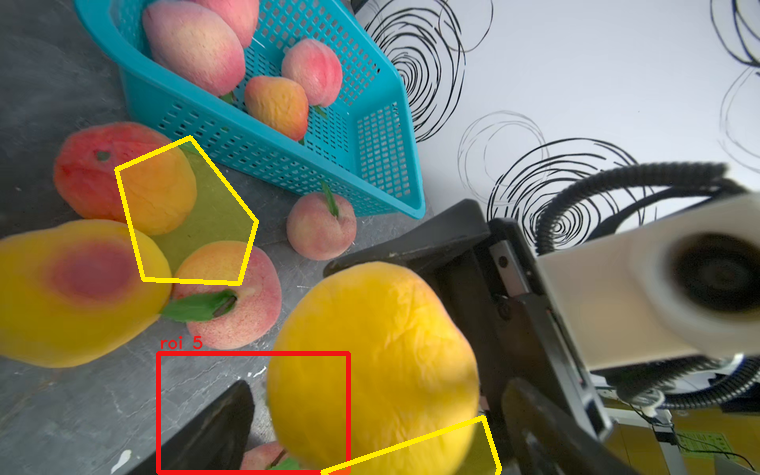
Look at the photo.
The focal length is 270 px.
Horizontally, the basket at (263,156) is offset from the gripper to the left.
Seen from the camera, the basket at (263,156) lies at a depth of 25.0 cm.
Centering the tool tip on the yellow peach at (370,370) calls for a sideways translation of 0.2 cm to the left.
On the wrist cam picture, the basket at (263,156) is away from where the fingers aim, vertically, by 4.1 cm up.
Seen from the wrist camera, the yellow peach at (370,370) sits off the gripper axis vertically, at 2.3 cm up.
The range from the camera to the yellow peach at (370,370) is 7.5 cm.
